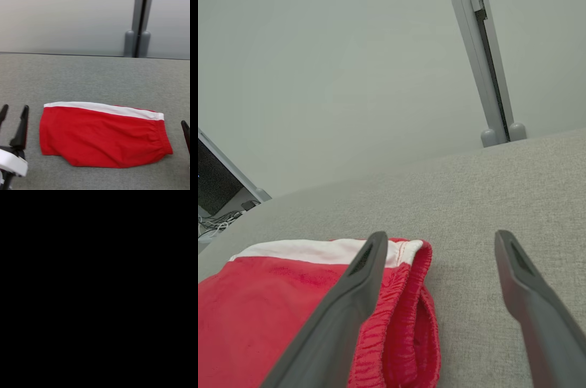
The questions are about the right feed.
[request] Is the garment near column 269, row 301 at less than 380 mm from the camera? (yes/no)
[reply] yes
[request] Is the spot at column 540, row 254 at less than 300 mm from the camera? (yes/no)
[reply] yes
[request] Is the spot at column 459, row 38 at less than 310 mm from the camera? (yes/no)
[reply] no
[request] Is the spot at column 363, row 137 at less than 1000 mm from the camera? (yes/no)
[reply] yes
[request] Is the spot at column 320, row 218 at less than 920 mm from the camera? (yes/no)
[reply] yes
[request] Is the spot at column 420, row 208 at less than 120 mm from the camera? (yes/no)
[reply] no
